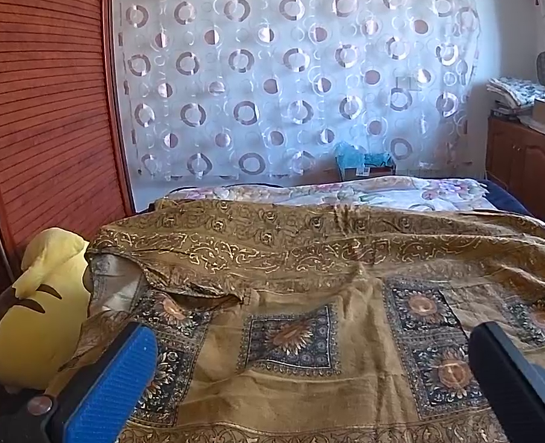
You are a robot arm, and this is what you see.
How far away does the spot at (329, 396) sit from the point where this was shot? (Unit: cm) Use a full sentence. Measured from the camera, the spot at (329, 396) is 25.6 centimetres away.
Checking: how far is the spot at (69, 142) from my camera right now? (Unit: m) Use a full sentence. The z-distance from the camera to the spot at (69, 142) is 0.920 metres.
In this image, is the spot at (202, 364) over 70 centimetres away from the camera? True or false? False.
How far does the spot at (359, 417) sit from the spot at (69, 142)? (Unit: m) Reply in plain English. Straight-line distance, the spot at (69, 142) to the spot at (359, 417): 0.996 metres.
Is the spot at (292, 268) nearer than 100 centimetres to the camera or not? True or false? True.
